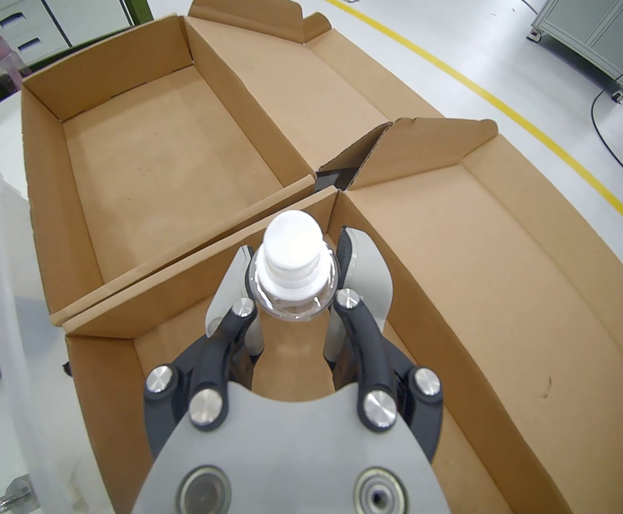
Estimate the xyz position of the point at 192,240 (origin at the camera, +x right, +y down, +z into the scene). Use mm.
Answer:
(-78, -5, 164)

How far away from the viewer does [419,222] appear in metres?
0.186

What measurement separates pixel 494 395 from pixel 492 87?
1.944 metres

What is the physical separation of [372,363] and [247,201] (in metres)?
0.216

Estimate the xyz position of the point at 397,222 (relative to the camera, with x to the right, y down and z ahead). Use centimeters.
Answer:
(7.2, -1.9, 17.7)

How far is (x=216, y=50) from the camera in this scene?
0.246m

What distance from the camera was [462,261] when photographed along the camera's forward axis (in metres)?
0.178

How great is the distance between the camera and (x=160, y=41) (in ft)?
0.953

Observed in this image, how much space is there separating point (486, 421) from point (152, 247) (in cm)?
31.1

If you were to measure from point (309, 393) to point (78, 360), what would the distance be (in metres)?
0.161

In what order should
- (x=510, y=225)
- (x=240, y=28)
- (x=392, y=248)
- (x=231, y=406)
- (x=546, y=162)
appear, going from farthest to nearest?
(x=546, y=162)
(x=240, y=28)
(x=510, y=225)
(x=392, y=248)
(x=231, y=406)

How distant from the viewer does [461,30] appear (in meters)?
1.606

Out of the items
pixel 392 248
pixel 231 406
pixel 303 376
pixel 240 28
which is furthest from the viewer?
pixel 240 28

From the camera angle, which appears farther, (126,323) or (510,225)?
(510,225)

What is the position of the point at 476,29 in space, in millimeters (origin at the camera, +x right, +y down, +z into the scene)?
(1362, -1711, 1638)

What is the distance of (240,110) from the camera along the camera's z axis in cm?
25.8

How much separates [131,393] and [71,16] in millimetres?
2010

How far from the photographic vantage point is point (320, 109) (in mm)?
248

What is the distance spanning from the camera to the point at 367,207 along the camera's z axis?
17.4 centimetres

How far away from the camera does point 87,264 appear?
20.8 centimetres

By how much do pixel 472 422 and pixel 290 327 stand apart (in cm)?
15.5

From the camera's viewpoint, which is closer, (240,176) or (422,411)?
(422,411)

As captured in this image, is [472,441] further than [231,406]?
Yes
